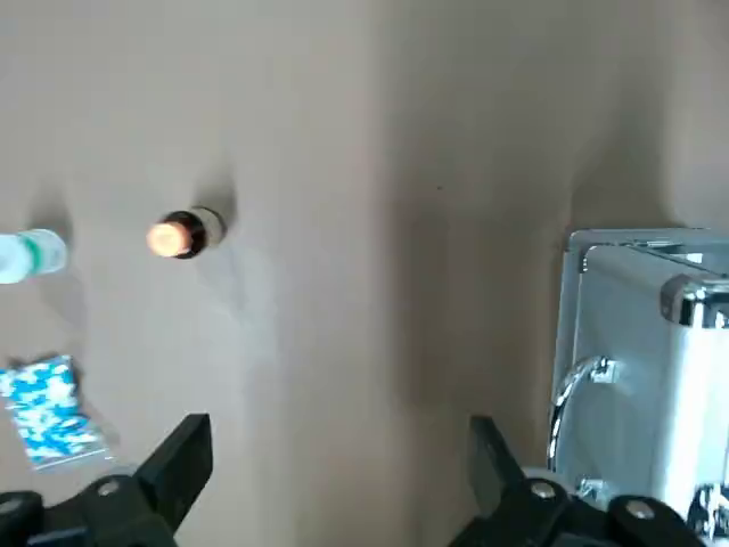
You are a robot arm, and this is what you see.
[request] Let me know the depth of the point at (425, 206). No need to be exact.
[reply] 0.47 m
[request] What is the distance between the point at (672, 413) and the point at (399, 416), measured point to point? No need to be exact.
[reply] 0.32 m
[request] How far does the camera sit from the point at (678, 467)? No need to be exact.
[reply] 0.25 m
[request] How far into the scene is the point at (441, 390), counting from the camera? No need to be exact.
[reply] 0.51 m
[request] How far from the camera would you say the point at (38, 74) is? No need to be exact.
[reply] 0.43 m
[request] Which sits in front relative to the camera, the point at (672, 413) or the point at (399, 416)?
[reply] The point at (672, 413)
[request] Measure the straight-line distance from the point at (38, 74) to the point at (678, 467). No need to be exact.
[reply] 0.61 m
